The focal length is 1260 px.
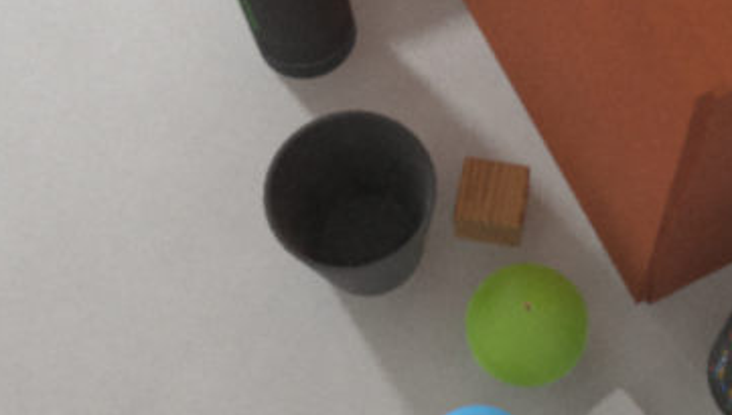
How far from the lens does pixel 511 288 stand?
64.4cm

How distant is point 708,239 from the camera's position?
2.033 feet

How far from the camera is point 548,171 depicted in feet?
2.382

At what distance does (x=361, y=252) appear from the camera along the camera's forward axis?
0.718 metres

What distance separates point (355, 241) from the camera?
2.365ft

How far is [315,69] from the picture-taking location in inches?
29.72

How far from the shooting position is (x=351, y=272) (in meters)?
0.627

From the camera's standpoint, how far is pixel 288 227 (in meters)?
0.670
